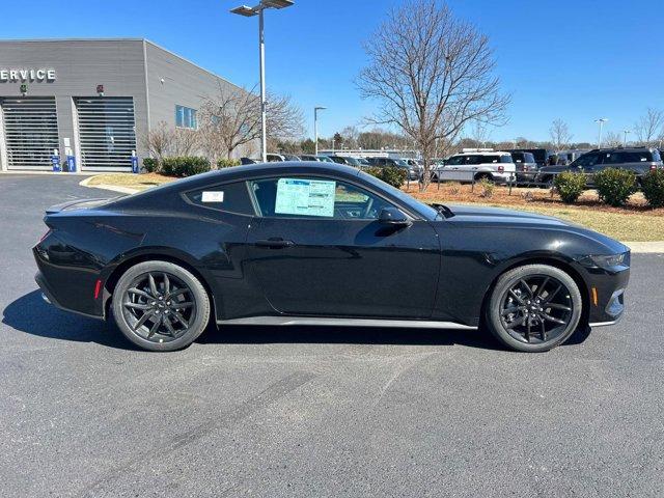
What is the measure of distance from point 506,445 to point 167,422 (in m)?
1.97

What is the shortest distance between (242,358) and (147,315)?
833 millimetres

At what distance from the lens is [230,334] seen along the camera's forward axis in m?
4.21

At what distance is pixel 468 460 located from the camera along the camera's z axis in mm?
2502

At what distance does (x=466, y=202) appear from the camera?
14.6 metres

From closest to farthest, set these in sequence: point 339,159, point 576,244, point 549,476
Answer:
1. point 549,476
2. point 576,244
3. point 339,159

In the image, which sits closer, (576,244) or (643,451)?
(643,451)

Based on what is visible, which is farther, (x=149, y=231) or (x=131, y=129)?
(x=131, y=129)

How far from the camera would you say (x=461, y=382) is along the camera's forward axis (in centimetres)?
334

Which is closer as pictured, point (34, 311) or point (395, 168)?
point (34, 311)

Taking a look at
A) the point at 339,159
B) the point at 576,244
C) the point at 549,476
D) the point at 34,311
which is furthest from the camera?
the point at 339,159

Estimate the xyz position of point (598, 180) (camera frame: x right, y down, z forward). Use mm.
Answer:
(7735, -2005, 13773)

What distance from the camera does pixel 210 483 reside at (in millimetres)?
2316

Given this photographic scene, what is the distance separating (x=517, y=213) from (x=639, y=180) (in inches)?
450

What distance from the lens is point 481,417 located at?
2.90m

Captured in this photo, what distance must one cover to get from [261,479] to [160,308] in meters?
1.88

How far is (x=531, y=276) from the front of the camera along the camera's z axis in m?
3.71

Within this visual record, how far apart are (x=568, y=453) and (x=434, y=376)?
1.04 meters

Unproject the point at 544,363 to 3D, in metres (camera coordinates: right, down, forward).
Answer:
(1.63, 0.88, 3.65)

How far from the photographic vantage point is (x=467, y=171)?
929 inches

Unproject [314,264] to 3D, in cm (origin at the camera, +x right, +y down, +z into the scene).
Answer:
(-13, 12, 368)

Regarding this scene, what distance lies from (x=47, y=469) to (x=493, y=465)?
7.48ft

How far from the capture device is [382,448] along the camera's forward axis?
259 cm
